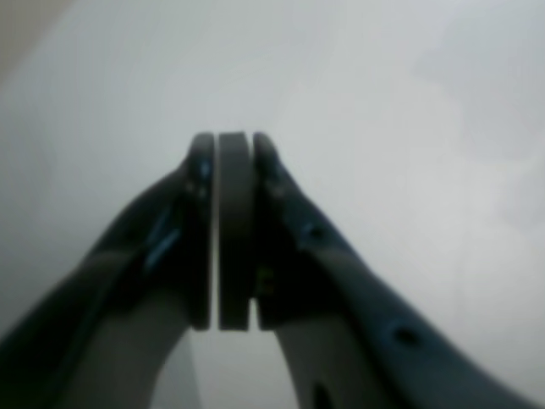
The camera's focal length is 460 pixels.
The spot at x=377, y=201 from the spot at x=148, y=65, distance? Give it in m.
Straight line: 0.148 m.
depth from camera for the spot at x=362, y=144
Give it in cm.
It's 22.5 cm away.
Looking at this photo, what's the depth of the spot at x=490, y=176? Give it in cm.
Maybe 21.3 cm.
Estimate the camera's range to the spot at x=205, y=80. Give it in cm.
Around 24.8 cm.
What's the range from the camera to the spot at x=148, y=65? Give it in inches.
About 10.1 in.
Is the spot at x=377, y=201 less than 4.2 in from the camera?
No
